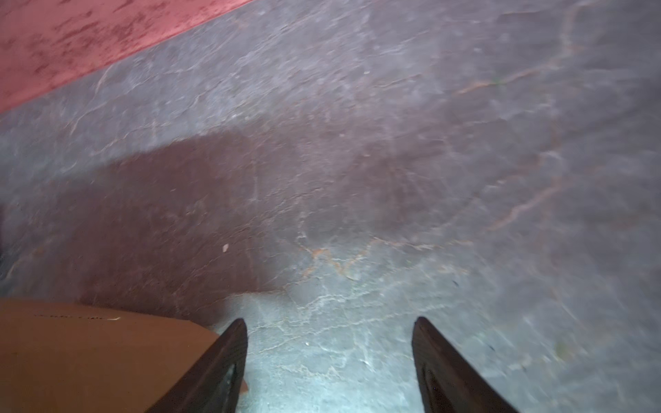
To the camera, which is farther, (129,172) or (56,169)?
(56,169)

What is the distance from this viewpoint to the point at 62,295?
0.908ft

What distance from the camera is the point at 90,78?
0.36 m

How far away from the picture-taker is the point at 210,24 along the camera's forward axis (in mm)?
302

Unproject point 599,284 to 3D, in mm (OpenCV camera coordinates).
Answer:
(167, 48, 142)

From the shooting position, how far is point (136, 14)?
0.32 metres

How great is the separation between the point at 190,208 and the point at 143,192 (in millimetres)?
77

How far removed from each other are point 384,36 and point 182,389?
26.9 centimetres

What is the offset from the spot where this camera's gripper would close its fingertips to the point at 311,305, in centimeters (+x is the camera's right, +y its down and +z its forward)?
(-1.2, 3.0, 9.6)

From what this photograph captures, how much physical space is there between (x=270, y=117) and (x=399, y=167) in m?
0.14

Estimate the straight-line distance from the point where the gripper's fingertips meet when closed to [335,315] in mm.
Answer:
95

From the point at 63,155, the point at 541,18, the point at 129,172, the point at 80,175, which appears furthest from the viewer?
the point at 63,155

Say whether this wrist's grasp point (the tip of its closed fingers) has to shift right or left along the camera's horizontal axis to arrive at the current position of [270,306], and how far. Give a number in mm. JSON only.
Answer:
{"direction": "left", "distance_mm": 47}

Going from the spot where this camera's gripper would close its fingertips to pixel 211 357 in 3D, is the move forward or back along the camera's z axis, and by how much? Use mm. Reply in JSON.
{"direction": "back", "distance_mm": 21}

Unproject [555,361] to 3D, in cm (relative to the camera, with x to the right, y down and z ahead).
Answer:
(13.9, 9.2, 14.1)

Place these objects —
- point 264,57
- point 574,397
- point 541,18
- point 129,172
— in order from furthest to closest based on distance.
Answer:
point 129,172 → point 264,57 → point 541,18 → point 574,397

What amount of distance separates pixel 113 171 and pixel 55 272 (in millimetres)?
136

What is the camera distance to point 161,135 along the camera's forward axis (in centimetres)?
28.6

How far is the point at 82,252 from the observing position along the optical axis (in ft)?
0.93

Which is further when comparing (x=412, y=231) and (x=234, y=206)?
(x=234, y=206)

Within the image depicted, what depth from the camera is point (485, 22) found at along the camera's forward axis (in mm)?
197

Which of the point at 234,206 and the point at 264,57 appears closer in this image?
the point at 234,206

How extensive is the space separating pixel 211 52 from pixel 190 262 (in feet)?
0.78

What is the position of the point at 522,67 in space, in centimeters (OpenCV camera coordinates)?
(15.3, -9.7, 18.1)

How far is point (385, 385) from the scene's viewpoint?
164mm

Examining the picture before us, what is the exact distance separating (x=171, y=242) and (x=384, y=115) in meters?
0.25

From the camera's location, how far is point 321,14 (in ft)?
0.82
